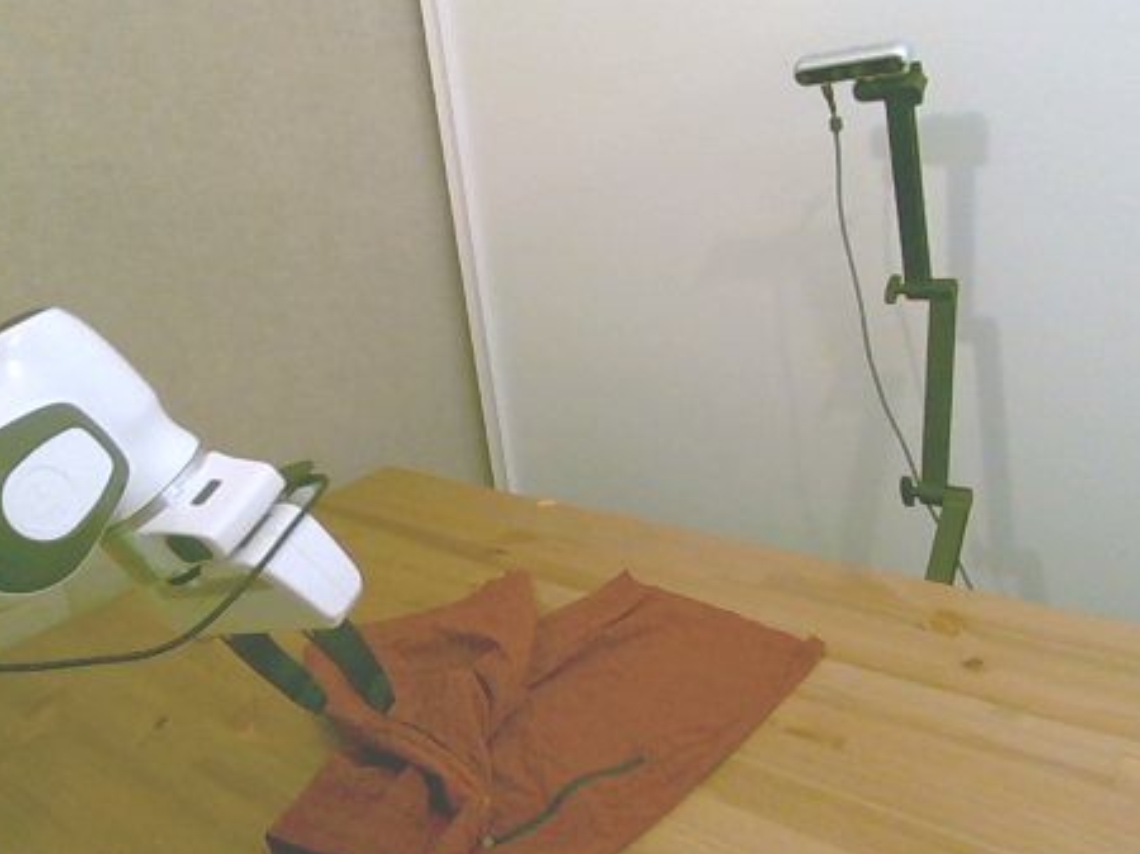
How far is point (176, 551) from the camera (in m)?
0.588
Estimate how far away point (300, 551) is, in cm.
58.8
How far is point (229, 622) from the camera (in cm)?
66.4
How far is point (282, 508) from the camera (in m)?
0.603
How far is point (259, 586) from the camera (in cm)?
61.4
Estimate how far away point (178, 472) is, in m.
0.598
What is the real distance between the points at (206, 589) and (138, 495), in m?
0.100
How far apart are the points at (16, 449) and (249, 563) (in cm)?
14.1
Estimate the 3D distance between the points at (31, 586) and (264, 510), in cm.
12.7
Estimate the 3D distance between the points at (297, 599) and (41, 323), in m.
0.214
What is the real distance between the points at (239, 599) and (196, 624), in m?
0.084
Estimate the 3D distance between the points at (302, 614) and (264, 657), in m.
0.121
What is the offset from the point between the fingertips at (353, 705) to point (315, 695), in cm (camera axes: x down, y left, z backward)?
-0.1, 3.1, -1.8
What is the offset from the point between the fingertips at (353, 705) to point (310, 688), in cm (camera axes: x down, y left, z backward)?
-0.7, 3.4, -1.6
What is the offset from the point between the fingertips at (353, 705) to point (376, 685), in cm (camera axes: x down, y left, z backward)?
-2.7, -2.2, 3.8
